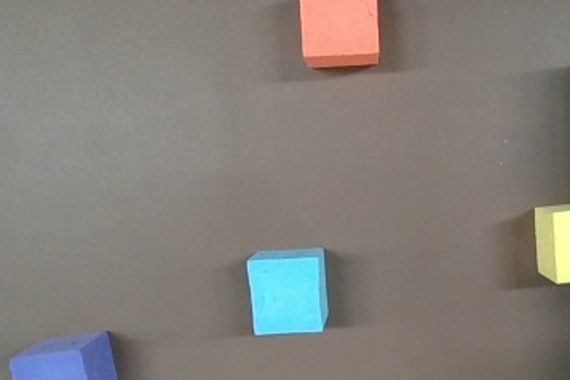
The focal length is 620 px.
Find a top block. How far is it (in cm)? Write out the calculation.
Position in the image: (336, 0)
Edges: (300, 21), (377, 17)
Apparent span = sqrt((377 - 300)^2 + (21 - 17)^2) = 77 px
Real span: about 5.9 cm
Depth = focal length * real span / apparent span = 620 * 5.9 / 77 = 47.5 cm
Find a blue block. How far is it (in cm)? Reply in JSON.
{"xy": [63, 377], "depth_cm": 51.7}
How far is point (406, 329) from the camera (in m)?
0.57
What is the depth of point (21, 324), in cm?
57.0
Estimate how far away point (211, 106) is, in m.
0.54
